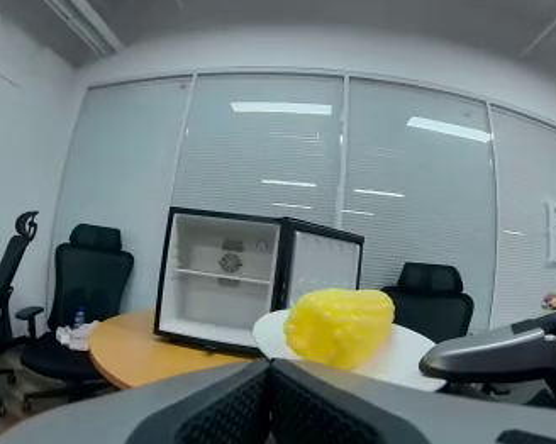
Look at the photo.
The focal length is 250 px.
Please determine whether the point at (258, 207) is closer to the camera than the plate at (409, 346). Yes or no?
Answer:
No
Quick one: depth of the point at (289, 187)?
Answer:
5.0 ft
Locate the corn with one point.
Answer:
(336, 326)
I want to know how far the point at (43, 258) is from the camera.
Answer:
5.1 ft
